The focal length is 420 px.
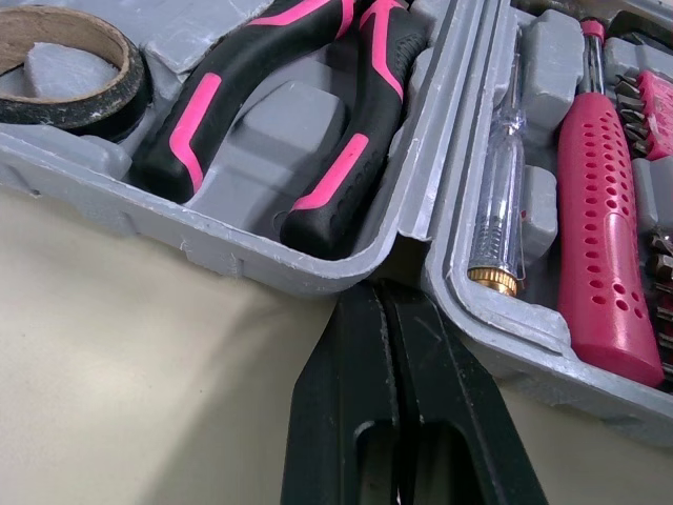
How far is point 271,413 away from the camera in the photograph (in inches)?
3.22

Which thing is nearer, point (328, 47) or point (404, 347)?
point (404, 347)

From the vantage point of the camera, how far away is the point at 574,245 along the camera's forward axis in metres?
0.103

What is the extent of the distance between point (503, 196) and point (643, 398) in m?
0.052

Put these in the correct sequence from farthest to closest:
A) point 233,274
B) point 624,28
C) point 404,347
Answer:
point 624,28
point 233,274
point 404,347

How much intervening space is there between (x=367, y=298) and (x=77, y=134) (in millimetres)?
73

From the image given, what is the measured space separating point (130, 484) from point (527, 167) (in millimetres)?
123

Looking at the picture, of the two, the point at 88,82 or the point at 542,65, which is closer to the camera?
the point at 88,82

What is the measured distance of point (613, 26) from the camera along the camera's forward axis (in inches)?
6.80

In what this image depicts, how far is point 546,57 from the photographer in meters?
0.141

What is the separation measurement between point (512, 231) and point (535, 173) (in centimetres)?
3.0

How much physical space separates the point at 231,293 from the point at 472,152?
6.7cm

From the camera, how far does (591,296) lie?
9.3 centimetres

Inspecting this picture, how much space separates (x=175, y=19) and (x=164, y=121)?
37 mm

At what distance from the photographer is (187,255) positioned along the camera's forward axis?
0.089 m

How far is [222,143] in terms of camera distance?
0.350 ft

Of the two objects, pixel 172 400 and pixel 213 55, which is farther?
pixel 213 55

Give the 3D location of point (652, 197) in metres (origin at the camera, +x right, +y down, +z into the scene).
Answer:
(0.091, -0.017, 0.119)

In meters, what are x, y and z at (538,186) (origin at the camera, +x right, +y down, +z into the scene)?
(0.055, -0.019, 0.115)

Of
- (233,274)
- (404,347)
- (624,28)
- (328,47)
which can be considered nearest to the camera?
(404,347)

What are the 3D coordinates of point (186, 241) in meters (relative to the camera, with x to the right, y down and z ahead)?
(-0.031, -0.003, 0.083)

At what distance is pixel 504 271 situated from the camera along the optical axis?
9.1 cm

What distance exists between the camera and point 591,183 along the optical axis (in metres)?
0.113
